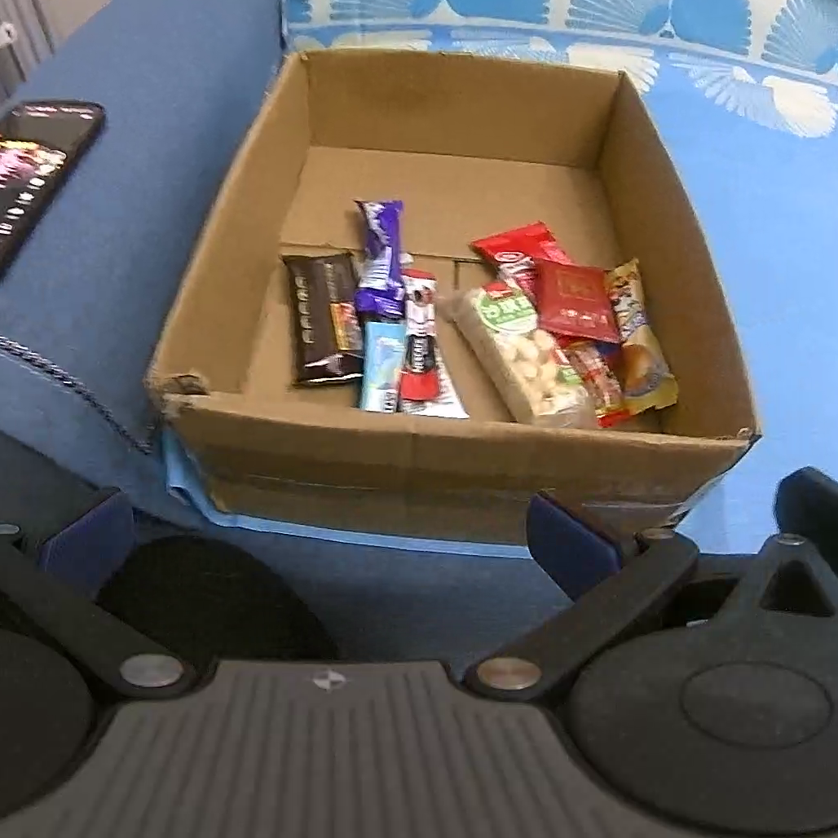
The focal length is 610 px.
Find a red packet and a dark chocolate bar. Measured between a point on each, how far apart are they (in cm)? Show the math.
Red packet: at (575, 299), depth ≈ 35.9 cm
Dark chocolate bar: at (319, 320), depth ≈ 37.9 cm
Difference across the image ≈ 16.1 cm
Depth difference = 37.9 - 35.9 = 2.0 cm
Distance = sqrt(difference across the image^2 + depth difference^2) = sqrt(16.1^2 + 2.0^2) = 16.2 cm
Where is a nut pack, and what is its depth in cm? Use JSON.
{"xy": [518, 351], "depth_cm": 34.0}
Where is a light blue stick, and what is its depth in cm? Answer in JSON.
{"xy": [381, 364], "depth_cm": 35.3}
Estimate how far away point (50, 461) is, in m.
0.257
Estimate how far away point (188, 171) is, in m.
0.390
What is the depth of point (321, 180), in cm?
49.1
